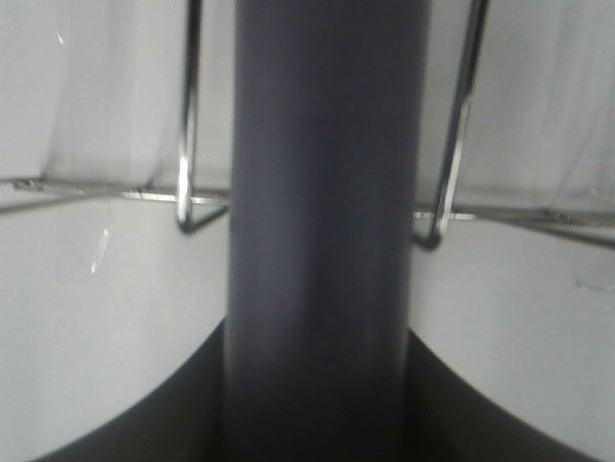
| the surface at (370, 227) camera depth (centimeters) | 7.8 |
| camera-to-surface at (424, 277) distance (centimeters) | 19.3 |
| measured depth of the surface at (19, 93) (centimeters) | 17.8 |
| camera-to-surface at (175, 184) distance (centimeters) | 18.5 |
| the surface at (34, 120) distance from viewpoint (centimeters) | 18.0 |
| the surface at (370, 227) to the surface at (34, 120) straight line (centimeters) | 15.6 |
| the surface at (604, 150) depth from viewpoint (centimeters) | 18.5 |
